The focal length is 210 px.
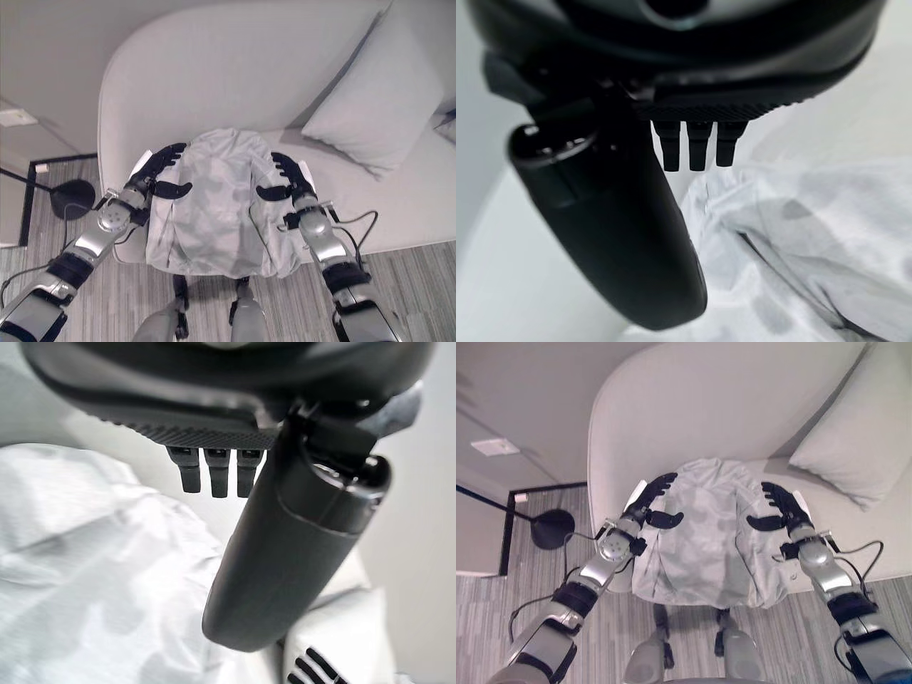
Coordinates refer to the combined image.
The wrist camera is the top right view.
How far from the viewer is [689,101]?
62 mm

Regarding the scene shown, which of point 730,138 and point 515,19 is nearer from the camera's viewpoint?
point 515,19

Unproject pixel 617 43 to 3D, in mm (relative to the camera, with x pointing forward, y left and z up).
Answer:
(47, 15, 30)

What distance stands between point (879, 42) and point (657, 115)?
35.0cm

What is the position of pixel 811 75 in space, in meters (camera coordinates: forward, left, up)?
(0.059, -0.035, 0.028)

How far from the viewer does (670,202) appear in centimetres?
7.5

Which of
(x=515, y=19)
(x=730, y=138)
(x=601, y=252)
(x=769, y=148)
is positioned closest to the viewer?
(x=515, y=19)

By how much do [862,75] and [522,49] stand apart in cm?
35.2

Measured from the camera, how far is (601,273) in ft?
0.23

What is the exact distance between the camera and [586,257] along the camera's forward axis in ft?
0.22

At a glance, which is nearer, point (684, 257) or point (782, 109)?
point (684, 257)

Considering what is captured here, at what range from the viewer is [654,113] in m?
0.07

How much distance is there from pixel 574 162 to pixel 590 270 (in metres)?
0.04

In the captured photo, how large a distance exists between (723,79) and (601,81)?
3.1 centimetres

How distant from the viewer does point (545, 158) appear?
0.05 meters

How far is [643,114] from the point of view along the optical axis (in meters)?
0.07

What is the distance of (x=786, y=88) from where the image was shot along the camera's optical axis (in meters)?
0.06
